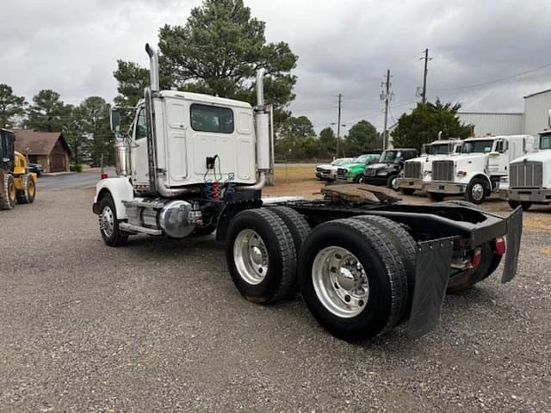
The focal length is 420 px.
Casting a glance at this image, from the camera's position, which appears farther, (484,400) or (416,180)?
(416,180)

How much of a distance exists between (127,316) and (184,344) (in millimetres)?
969

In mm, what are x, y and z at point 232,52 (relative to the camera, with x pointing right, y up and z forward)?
(-2223, 7901, 21375)

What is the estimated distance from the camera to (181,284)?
5.30m

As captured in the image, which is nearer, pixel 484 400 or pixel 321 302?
pixel 484 400

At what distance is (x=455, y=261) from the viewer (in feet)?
12.6

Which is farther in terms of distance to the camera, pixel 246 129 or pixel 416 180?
pixel 416 180

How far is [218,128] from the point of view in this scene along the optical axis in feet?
23.4

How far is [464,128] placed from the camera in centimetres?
3253

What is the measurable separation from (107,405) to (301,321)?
6.20 feet

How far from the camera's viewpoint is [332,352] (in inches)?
133

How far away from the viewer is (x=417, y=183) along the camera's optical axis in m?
17.2

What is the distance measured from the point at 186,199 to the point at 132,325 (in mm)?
3145

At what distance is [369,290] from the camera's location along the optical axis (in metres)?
3.20

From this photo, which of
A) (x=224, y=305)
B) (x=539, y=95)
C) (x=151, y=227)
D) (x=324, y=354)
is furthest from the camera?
(x=539, y=95)

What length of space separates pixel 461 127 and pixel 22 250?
106 ft

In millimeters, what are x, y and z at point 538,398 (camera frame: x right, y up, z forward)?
(1704, -1247, 2709)

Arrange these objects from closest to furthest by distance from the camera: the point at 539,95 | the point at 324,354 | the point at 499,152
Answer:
the point at 324,354 → the point at 499,152 → the point at 539,95

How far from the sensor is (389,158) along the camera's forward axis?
21453 mm

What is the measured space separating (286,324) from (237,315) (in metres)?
0.55

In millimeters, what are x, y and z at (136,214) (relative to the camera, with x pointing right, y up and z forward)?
(-2296, -135, 6902)

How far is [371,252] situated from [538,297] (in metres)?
2.69

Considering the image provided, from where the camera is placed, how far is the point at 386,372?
308 centimetres
